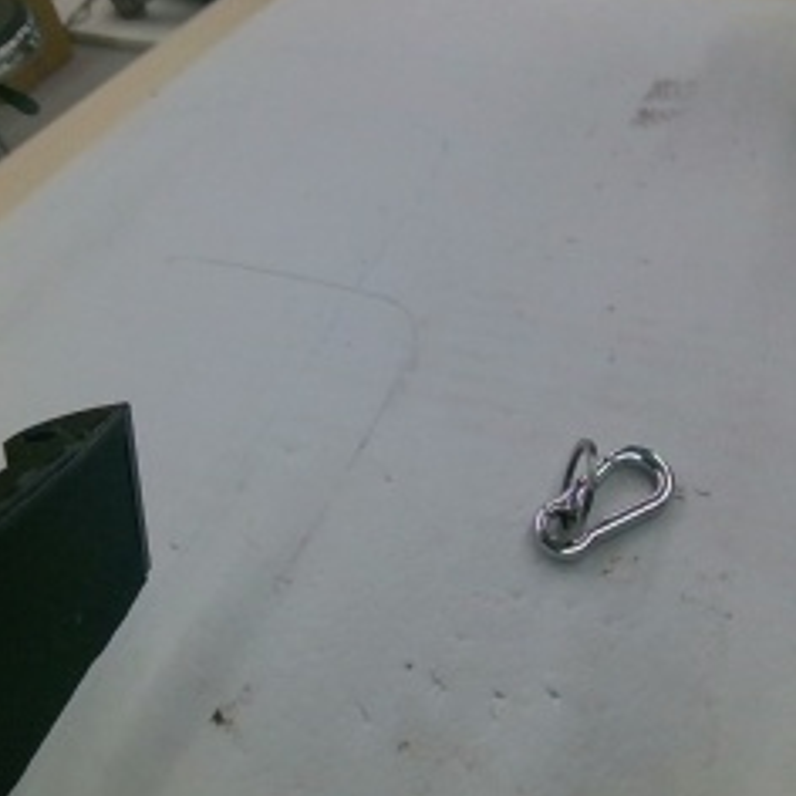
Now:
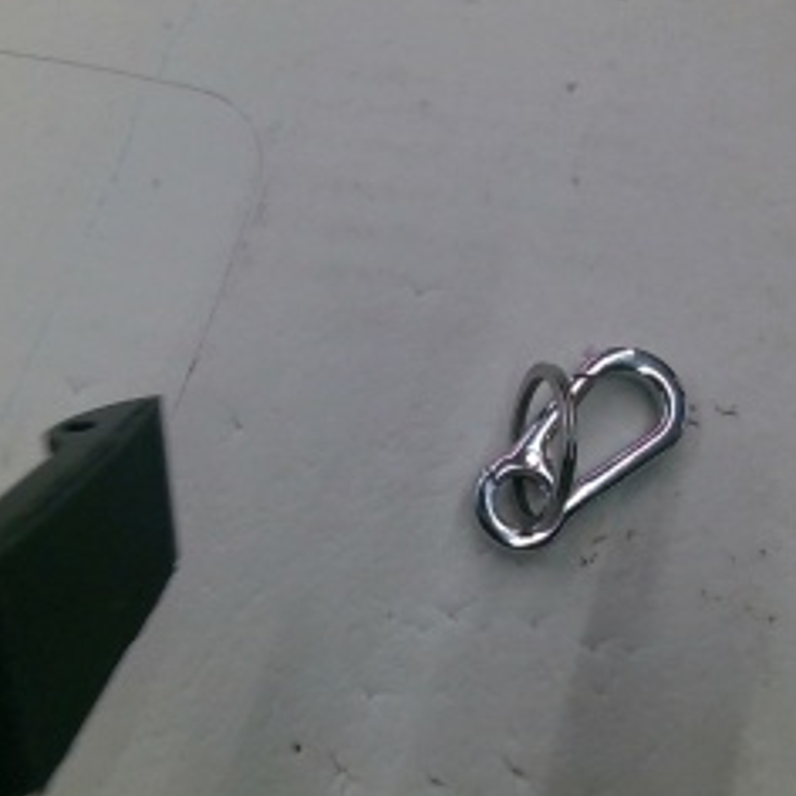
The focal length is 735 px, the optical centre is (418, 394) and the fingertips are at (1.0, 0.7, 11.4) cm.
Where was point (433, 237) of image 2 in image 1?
[520, 384]
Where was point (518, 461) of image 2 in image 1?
[564, 504]
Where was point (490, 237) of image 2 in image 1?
[556, 386]
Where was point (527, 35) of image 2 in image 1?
[586, 279]
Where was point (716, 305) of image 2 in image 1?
[699, 432]
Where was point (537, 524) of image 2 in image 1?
[576, 540]
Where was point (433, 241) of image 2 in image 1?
[519, 386]
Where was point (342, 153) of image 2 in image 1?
[466, 335]
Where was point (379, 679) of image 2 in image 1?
[466, 630]
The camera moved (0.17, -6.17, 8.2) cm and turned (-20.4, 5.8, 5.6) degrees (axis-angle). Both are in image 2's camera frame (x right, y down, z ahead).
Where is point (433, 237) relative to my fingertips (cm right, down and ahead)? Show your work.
Same point in image 1: (520, 384)
Lens distortion: small
Corrected for the turn = (520, 384) rotated by (20.4, -5.8, -5.6) degrees = (434, 104)
Disparity in y = 104 − 237 = -133 px
Pixels from centre = 104 − 394 = -290 px
Depth = (focal length × move down − pixels from centre × move ahead) / disparity = (735 × (-6.17) − (-290) × 8.2) / (-133) = (-4534.95 − (-2378)) / (-133) = -2156.95 / (-133) = 16.2 cm
Right of the camera = (x − centre x) × depth / focal length = (433 − 418) × 16.2 / 735 = 0.3 cm
Down from the camera = (y − centre y) × depth / focal length = (237 − 394) × 16.2 / 735 = -3.5 cm
Offset = (right, down, depth) − fingertips = (0.3, -3.5, 16.2) − (1.0, 0.7, 11.4) = (-0.7, -4.2, 4.8) cm
Would the fingertips close on that exact spot? no
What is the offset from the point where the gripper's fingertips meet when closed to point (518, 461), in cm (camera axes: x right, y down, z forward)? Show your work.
Same point in image 1: (564, 504)
Lens distortion: small
Corrected for the turn = (564, 504) rotated by (20.4, -5.8, -5.6) degrees = (486, 229)
Disparity in y = 229 − 461 = -232 px
Pixels from centre = 229 − 394 = -165 px
Depth = (focal length × move down − pixels from centre × move ahead) / disparity = (735 × (-6.17) − (-165) × 8.2) / (-232) = (-4534.95 − (-1353)) / (-232) = -3181.95 / (-232) = 13.7 cm
Right of the camera = (x − centre x) × depth / focal length = (518 − 418) × 13.7 / 735 = 1.9 cm
Down from the camera = (y − centre y) × depth / focal length = (461 − 394) × 13.7 / 735 = 1.2 cm
Offset = (right, down, depth) − fingertips = (1.9, 1.2, 13.7) − (1.0, 0.7, 11.4) = (0.9, 0.5, 2.3) cm
Would the fingertips close on that exact spot? no
